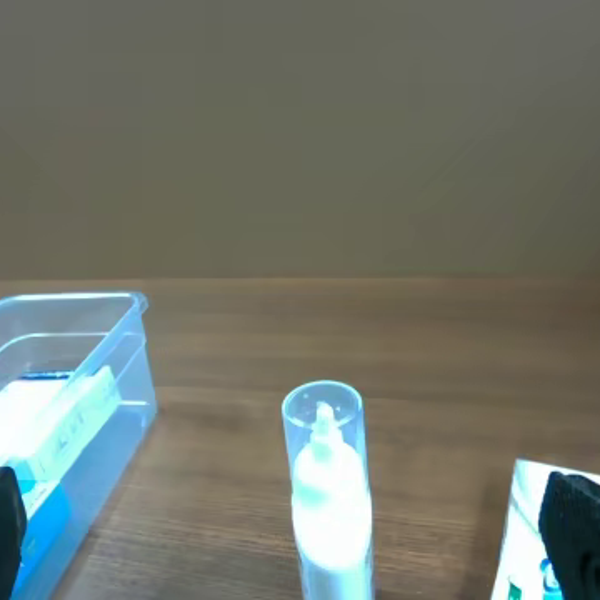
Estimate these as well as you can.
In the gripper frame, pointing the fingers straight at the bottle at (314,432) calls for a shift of 0.01 m right and 0.05 m down.
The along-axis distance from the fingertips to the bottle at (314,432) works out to 0.08 m.
